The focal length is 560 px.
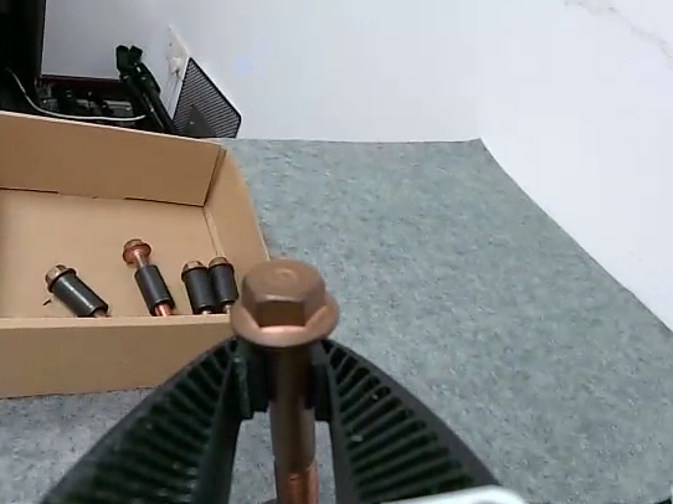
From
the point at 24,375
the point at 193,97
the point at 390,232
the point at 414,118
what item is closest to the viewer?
the point at 24,375

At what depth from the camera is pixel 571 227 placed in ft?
2.188

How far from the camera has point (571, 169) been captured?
65.1 cm

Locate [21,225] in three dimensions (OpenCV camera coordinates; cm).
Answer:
(-24.3, -2.1, 42.5)

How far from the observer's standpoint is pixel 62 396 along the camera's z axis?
33.8 cm

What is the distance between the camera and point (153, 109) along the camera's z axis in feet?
4.543

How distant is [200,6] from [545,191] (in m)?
0.867

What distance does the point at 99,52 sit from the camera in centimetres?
139.6

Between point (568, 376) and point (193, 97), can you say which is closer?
point (568, 376)

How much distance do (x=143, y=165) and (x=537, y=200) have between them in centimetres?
46.5

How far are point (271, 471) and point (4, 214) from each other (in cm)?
28.7

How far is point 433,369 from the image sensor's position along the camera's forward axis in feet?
1.483

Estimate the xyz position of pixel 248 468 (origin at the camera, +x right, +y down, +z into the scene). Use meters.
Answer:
(-0.053, 0.130, 0.339)

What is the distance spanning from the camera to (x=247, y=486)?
0.330 m

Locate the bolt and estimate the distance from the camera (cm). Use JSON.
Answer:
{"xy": [284, 309], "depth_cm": 10.9}

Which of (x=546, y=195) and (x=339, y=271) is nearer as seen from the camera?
(x=339, y=271)

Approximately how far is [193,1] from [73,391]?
1.086 metres

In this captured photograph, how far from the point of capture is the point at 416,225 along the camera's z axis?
0.614 metres
